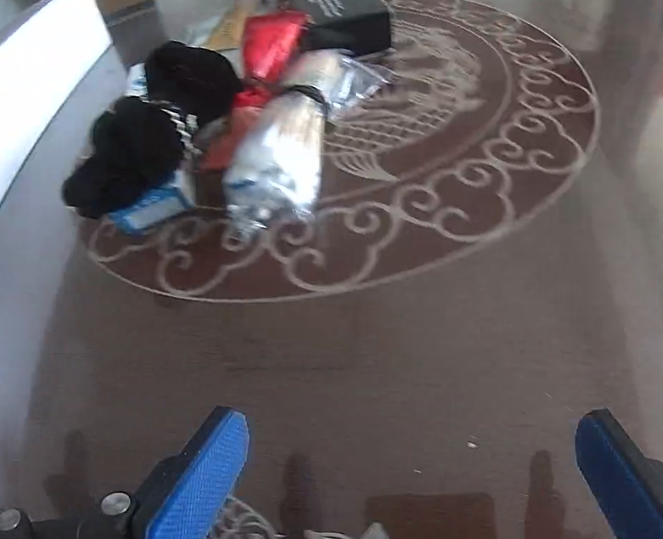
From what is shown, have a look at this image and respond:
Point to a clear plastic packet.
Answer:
(282, 148)

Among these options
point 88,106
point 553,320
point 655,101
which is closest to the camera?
point 553,320

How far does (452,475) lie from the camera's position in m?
0.123

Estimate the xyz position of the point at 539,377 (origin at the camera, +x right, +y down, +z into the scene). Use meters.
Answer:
(0.071, 0.037, 0.134)

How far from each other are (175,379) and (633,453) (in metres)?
0.158

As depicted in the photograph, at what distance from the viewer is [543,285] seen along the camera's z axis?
0.153 metres

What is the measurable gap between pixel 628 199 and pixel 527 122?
7.0cm

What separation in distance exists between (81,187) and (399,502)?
0.176m

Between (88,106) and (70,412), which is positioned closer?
(70,412)

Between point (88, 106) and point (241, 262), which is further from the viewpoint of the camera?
point (88, 106)

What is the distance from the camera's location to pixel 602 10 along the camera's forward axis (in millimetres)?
289

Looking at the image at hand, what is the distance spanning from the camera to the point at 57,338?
0.188 m

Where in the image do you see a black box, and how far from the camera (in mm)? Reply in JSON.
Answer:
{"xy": [342, 8], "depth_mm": 251}

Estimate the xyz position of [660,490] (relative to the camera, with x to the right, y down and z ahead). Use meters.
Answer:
(0.064, 0.044, 0.059)

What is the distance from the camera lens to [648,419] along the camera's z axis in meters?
0.114

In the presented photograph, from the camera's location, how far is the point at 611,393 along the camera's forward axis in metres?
0.123

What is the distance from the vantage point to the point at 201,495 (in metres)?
0.087

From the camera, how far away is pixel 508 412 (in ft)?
0.425

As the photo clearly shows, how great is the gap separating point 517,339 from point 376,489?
0.238ft
